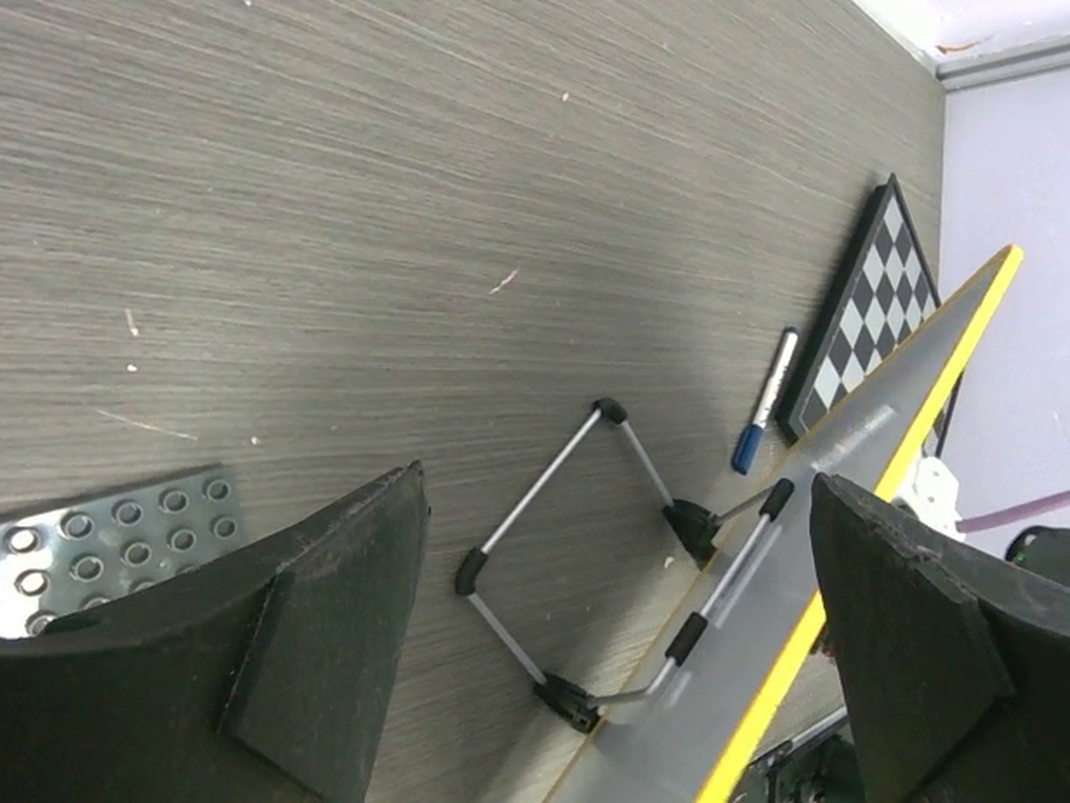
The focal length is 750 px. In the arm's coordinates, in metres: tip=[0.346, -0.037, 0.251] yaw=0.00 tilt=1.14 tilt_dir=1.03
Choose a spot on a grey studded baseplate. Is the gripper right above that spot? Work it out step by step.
Grey studded baseplate: pixel (7, 576)
Where the gripper would land: (195, 440)
Offset right in the picture ≈ -0.061 m
Offset up in the picture ≈ -0.044 m
Picture right, in the arm's axes = (cos(yaw), sin(yaw)) = (cos(0.00), sin(0.00)) = (1.000, 0.000)
Picture up, in the arm's axes = (-sin(yaw), cos(yaw)) = (0.000, 1.000)
Move = offset right · picture right + offset up · picture up = -0.061 · (1.000, 0.000) + (-0.044) · (0.000, 1.000) = (-0.061, -0.044) m
Target = tip + move = (0.346, -0.037) + (-0.061, -0.044) = (0.285, -0.081) m
Length of the move = √((-0.061)² + (-0.044)²) = 0.075 m
Lined up (within 0.02 m)? 0.075 ≥ 0.02, so no
